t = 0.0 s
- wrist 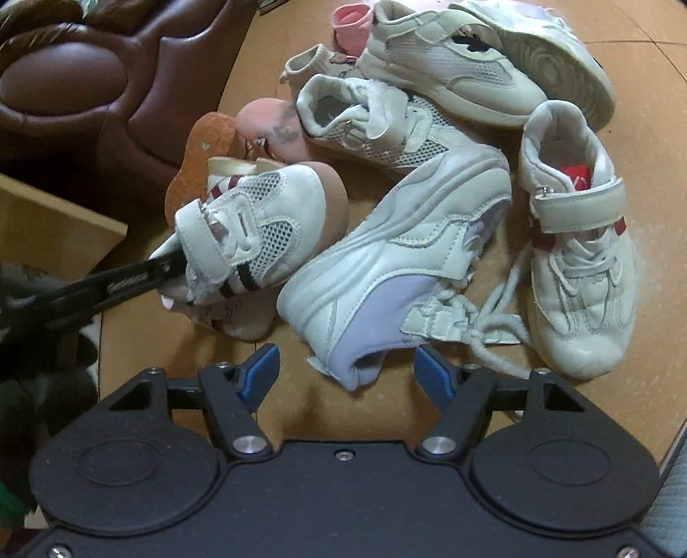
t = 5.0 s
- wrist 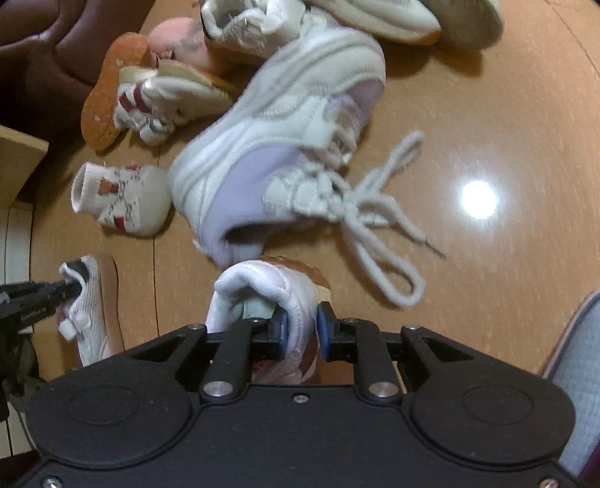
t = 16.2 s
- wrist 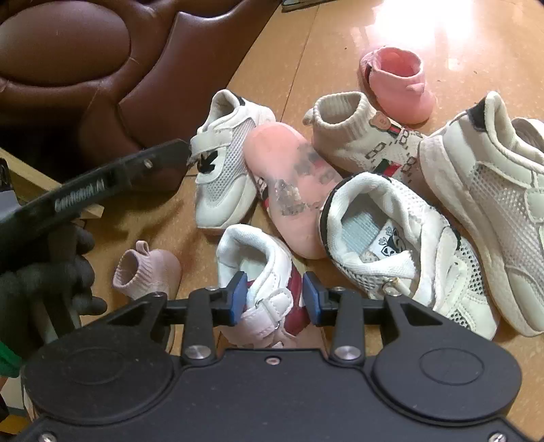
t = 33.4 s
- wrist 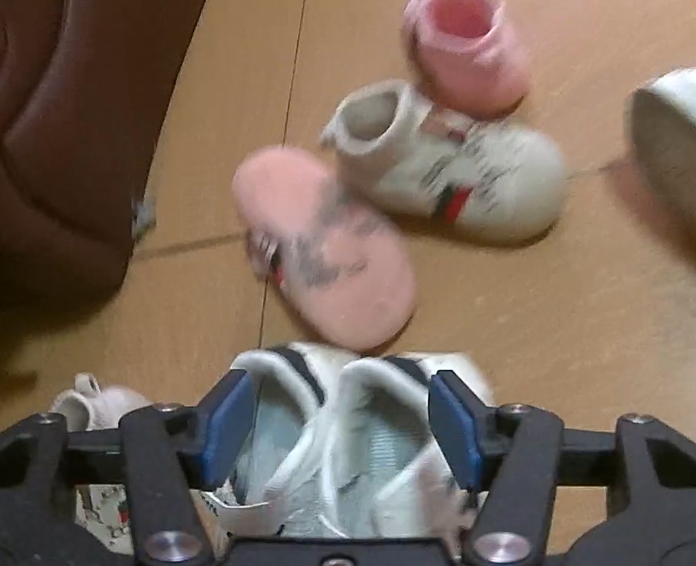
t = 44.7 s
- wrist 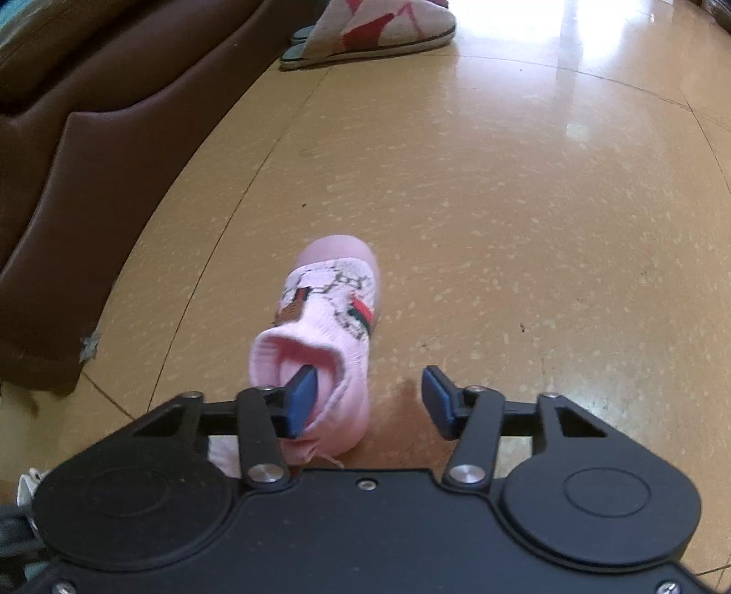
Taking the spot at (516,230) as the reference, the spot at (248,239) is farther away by 54 mm.
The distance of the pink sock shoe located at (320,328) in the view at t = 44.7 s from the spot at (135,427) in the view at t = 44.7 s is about 78 mm.
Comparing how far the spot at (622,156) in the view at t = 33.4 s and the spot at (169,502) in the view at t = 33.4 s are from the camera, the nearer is the spot at (169,502) in the view at t = 33.4 s.
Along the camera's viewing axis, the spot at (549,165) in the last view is 229 mm out.
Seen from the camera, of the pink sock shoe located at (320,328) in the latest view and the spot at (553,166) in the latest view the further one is the spot at (553,166) in the latest view.
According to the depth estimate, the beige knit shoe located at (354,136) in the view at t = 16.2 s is 177 mm from the camera.
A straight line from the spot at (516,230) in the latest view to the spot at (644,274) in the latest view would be 101 mm long.
